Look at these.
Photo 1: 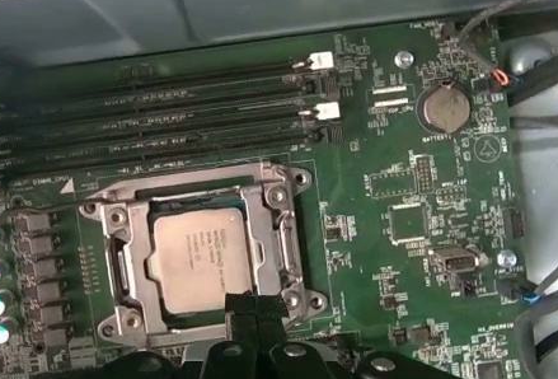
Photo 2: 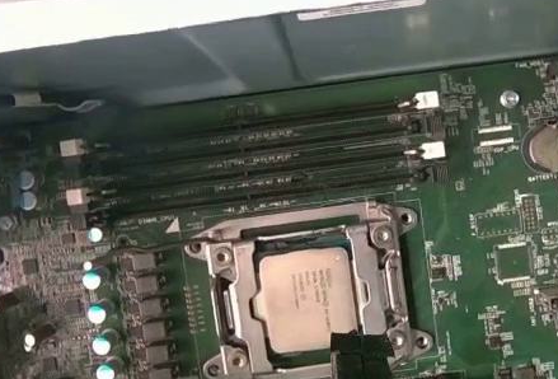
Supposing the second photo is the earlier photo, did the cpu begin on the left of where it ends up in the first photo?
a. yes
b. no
b
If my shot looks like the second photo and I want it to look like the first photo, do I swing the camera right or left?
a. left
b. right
b
